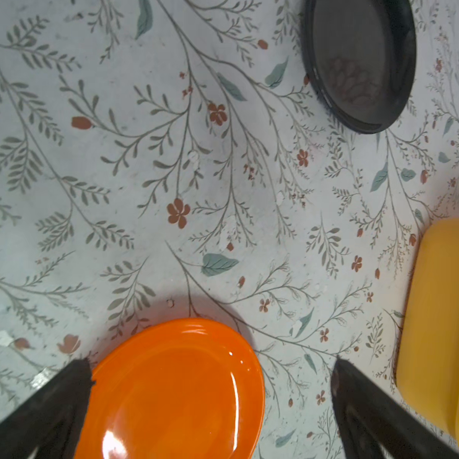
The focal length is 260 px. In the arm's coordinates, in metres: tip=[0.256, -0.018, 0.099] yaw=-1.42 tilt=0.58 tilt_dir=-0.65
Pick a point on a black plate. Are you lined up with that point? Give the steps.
Black plate: at (360, 51)
Spot straight below the gripper: (149, 295)
Gap right in the image ~ 0.202 m
Gap up in the image ~ 0.195 m
Image right, in the arm's axes = (cos(yaw), sin(yaw)) = (cos(-1.42), sin(-1.42)) = (0.150, -0.989)
Image up, in the arm's axes = (-sin(yaw), cos(yaw)) = (0.989, 0.150)
Move = gap right * image right + gap up * image up = 0.202 * (0.150, -0.989) + 0.195 * (0.989, 0.150) = (0.223, -0.171) m
New position = tip + move = (0.256, -0.018) + (0.223, -0.171) = (0.479, -0.189) m
Distance to move = sqrt(0.223**2 + (-0.171)**2) = 0.281 m
Lined up (within 0.02 m)? 0.281 >= 0.02, so no
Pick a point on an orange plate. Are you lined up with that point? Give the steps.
Orange plate: at (176, 402)
Spot straight below the gripper: (149, 295)
Gap right in the image ~ 0.018 m
Gap up in the image ~ -0.079 m
Image right, in the arm's axes = (cos(yaw), sin(yaw)) = (cos(-1.42), sin(-1.42)) = (0.150, -0.989)
Image up, in the arm's axes = (-sin(yaw), cos(yaw)) = (0.989, 0.150)
Move = gap right * image right + gap up * image up = 0.018 * (0.150, -0.989) + (-0.079) * (0.989, 0.150) = (-0.075, -0.030) m
New position = tip + move = (0.256, -0.018) + (-0.075, -0.030) = (0.181, -0.048) m
Distance to move = sqrt((-0.075)**2 + (-0.030)**2) = 0.081 m
Lined up (within 0.02 m)? 0.081 >= 0.02, so no
